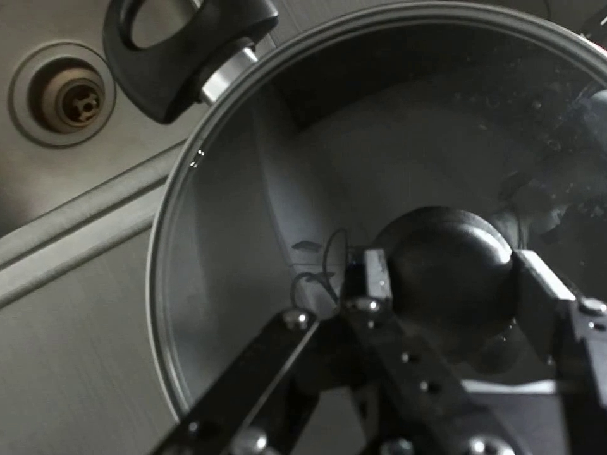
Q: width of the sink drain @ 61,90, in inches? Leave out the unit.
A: 4.5
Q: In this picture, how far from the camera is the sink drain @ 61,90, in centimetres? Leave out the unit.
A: 52.4
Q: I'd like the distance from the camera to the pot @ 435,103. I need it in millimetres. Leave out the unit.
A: 228
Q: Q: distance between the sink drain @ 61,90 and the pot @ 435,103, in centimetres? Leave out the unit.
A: 48.7
